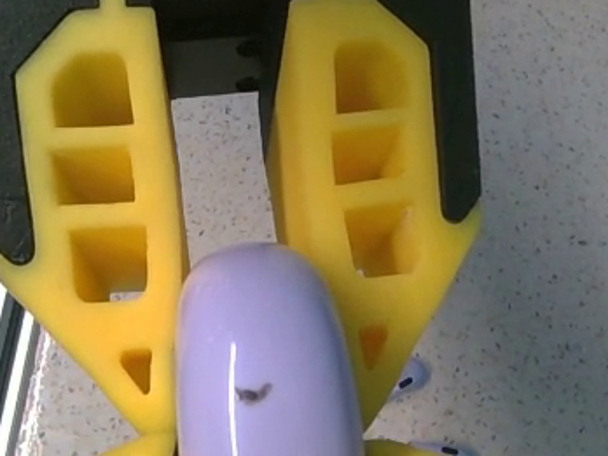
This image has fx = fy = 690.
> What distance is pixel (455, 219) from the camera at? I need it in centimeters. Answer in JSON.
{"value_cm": 9.8}
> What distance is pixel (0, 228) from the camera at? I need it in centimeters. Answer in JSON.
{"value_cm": 8.9}
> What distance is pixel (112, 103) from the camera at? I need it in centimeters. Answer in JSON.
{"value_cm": 9.9}
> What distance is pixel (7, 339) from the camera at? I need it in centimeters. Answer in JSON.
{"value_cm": 34.6}
